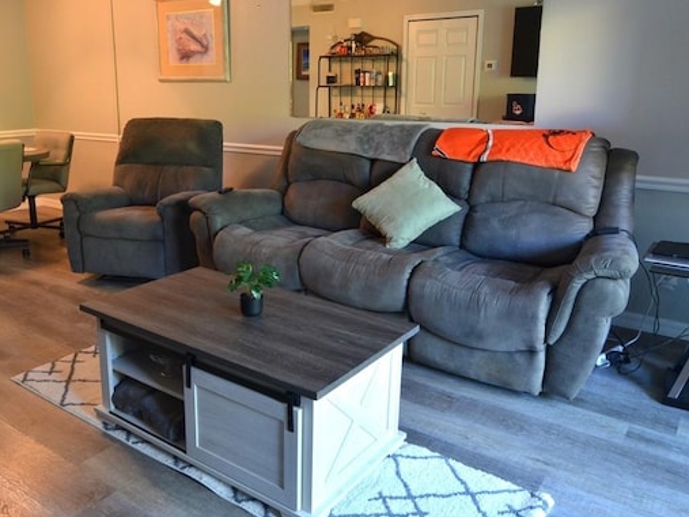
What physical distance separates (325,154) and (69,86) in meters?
3.31

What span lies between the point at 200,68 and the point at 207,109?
12.0 inches

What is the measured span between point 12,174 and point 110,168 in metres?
1.28

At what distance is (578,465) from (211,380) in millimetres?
1279

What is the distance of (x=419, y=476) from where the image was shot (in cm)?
198

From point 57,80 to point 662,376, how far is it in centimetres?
562

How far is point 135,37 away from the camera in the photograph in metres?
5.09

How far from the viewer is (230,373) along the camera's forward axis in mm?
1821

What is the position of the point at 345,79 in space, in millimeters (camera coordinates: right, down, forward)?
(12, -1194, 4086)

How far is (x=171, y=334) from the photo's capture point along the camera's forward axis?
1.97 meters

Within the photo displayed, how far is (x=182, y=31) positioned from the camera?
4.74 meters

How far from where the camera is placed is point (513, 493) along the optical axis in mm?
1904

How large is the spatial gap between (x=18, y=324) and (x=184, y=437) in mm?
1692

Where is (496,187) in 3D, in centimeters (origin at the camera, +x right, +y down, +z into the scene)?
(76, -36, 302)

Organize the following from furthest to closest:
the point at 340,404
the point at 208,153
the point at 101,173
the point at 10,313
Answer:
1. the point at 101,173
2. the point at 208,153
3. the point at 10,313
4. the point at 340,404

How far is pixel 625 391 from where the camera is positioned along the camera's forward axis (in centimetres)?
258

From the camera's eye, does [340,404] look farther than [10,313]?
No

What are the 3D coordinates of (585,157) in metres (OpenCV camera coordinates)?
(1.15, -0.49, 2.86)

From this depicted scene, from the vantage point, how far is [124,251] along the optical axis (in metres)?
3.81

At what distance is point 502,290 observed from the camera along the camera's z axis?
7.94ft

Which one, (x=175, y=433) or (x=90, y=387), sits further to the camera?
(x=90, y=387)

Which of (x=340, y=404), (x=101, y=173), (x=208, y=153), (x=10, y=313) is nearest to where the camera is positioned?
(x=340, y=404)

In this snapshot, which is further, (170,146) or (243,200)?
(170,146)
